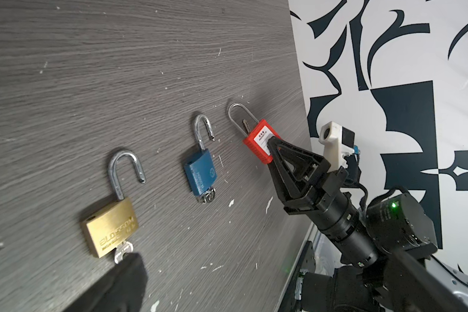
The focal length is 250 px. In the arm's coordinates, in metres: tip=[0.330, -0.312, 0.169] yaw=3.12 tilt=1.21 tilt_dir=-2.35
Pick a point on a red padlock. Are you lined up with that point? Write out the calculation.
Red padlock: pixel (259, 141)
Going straight down, the gripper lands at: (51, 243)
Gap right in the picture ≈ 0.201 m
Gap up in the picture ≈ 0.098 m
Picture right, in the arm's axes = (cos(yaw), sin(yaw)) = (cos(3.12), sin(3.12)) = (-1.000, 0.022)
Picture up, in the arm's axes = (-sin(yaw), cos(yaw)) = (-0.022, -1.000)
Move = gap right × picture right + gap up × picture up = 0.201 × (-1.000, 0.022) + 0.098 × (-0.022, -1.000) = (-0.203, -0.094) m
Target = tip + move = (0.330, -0.312) + (-0.203, -0.094) = (0.127, -0.406) m
Length of the move = √((-0.203)² + (-0.094)²) = 0.224 m
Lined up (within 0.02 m)? 0.224 ≥ 0.02, so no
